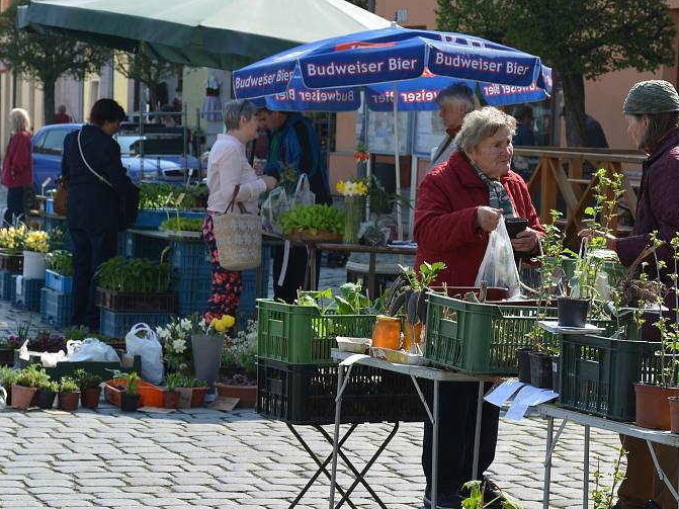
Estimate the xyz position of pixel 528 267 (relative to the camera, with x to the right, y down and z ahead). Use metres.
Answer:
(0.93, 0.06, 9.97)

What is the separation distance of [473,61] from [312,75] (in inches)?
43.7

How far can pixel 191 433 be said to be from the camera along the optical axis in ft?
36.9

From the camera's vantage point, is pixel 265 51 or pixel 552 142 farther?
pixel 552 142

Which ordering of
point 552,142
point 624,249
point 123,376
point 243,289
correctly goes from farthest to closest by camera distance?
point 552,142, point 243,289, point 123,376, point 624,249

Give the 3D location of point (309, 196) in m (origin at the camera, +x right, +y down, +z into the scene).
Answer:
(-0.22, -0.42, 14.69)

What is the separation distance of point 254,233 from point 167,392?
7.19 feet

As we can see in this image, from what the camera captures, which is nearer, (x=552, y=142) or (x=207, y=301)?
(x=207, y=301)

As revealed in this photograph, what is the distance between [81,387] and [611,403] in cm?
626

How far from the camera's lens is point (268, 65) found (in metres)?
14.6

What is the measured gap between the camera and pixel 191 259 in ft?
52.1

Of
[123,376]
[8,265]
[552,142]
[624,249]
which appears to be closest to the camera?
[624,249]

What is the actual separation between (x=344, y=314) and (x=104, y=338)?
18.4ft

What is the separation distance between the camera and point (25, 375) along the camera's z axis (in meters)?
12.0

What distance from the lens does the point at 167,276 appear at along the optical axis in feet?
51.9

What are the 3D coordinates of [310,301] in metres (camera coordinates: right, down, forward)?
(-0.13, 0.20, 8.64)

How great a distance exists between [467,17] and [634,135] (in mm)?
16890

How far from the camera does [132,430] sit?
11248 mm

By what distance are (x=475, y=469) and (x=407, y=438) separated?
303cm

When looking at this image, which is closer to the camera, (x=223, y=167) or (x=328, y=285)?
(x=223, y=167)

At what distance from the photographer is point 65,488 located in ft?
30.4

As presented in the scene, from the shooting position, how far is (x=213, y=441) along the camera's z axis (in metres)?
11.0

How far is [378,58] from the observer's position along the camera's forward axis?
13755 mm
